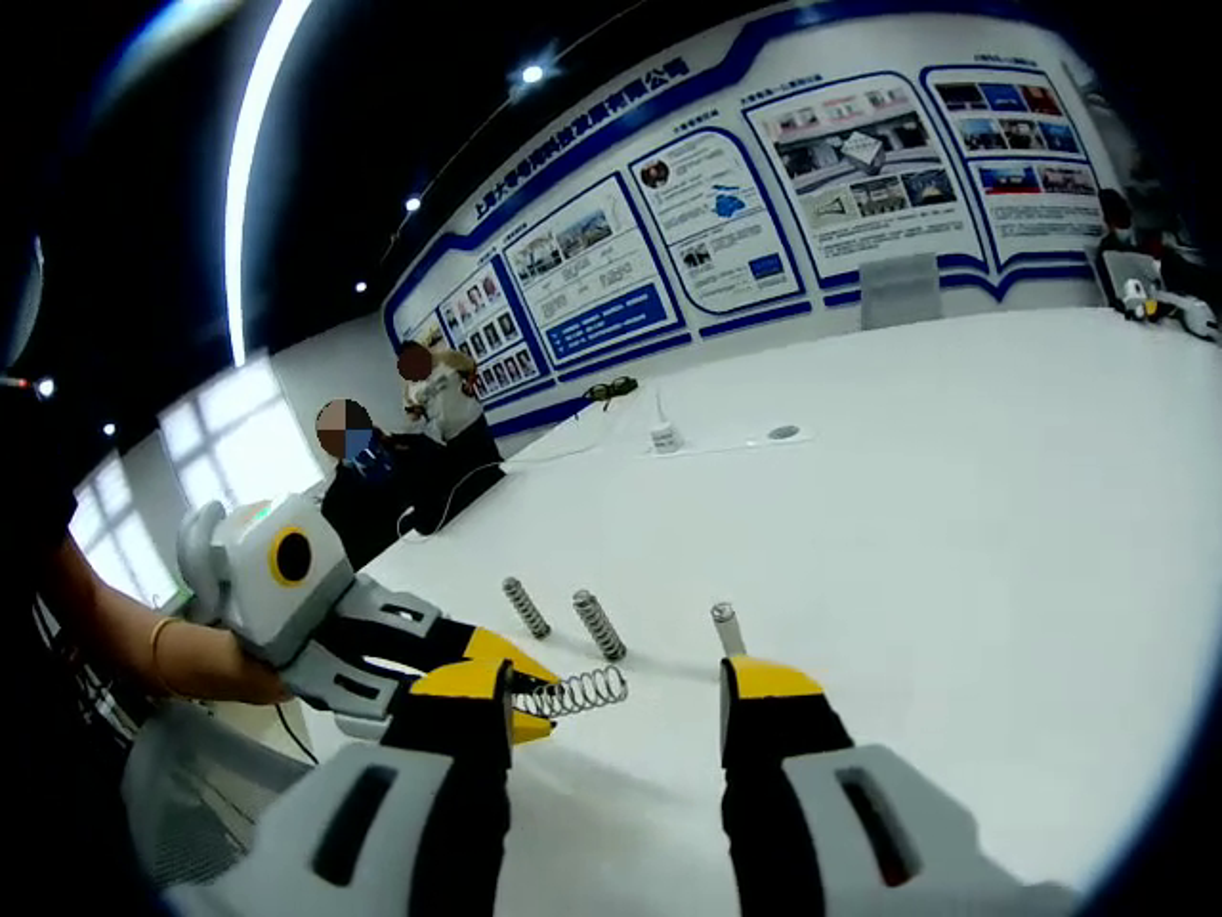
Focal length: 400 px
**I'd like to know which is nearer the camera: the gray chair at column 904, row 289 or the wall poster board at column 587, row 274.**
the gray chair

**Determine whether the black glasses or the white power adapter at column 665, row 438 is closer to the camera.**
the white power adapter

